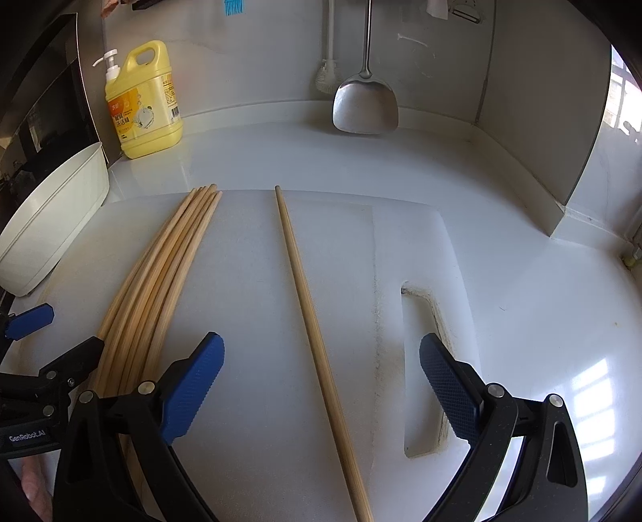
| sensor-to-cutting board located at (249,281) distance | 143 mm |
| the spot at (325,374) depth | 110 mm |
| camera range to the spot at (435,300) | 136 mm |
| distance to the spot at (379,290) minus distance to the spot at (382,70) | -152 mm |
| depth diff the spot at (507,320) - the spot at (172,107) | -158 mm |
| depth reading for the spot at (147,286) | 123 mm |
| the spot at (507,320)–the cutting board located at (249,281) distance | 175 mm |
